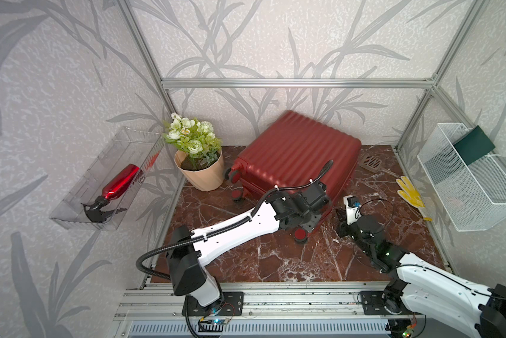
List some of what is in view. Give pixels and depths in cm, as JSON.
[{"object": "brown slotted litter scoop", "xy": [372, 163], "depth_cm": 112.8}, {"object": "white flowers green plant", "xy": [202, 146], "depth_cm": 87.1}, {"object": "beige flower pot", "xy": [204, 172], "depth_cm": 91.2}]
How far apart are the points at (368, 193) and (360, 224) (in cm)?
45.2
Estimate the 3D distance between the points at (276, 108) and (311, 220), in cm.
63.1
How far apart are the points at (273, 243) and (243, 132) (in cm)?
61.2
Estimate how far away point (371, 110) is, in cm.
110.6
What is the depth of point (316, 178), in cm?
57.5
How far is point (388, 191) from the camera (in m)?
1.053
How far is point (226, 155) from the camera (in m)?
1.204
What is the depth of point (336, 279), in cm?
80.4
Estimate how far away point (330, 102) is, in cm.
106.2
